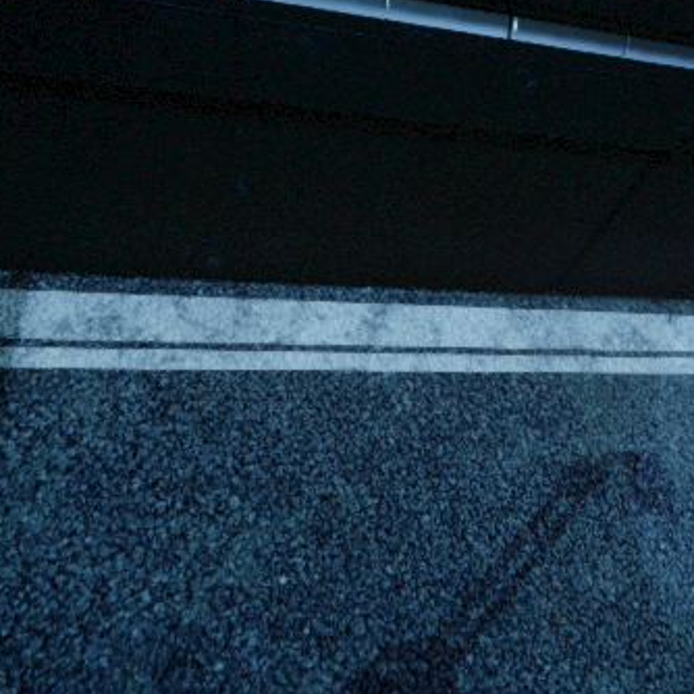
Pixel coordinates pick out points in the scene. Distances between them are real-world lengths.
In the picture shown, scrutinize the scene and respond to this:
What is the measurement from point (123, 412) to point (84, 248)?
1360 millimetres

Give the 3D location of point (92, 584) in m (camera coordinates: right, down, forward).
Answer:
(-1.69, 1.58, 4.83)

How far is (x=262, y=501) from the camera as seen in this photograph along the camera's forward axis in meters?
5.26

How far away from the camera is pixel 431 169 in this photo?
490 cm

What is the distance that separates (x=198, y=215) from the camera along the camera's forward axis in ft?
17.2

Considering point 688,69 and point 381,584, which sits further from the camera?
point 381,584

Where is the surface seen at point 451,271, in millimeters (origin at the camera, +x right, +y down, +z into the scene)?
(1006, -729, 6149)

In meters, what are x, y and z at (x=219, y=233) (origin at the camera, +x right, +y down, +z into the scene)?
(-1.01, -0.94, 5.47)

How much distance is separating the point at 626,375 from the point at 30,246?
5.44m

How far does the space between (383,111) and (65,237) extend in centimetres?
282

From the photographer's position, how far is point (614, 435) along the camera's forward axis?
6046 mm

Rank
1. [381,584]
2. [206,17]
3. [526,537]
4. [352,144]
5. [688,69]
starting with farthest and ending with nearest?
[526,537] → [381,584] → [352,144] → [688,69] → [206,17]

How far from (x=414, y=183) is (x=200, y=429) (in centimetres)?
255

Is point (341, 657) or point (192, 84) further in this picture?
point (341, 657)

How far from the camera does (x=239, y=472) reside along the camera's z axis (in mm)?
5338

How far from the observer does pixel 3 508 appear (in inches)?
196

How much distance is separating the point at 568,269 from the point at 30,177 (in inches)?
184

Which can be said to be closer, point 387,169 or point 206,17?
point 206,17

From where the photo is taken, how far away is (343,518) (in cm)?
530

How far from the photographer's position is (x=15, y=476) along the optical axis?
16.7ft

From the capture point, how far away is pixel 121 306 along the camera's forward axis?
19.1ft

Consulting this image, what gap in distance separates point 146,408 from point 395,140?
2836 millimetres

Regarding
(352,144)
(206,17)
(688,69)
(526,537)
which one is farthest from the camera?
(526,537)
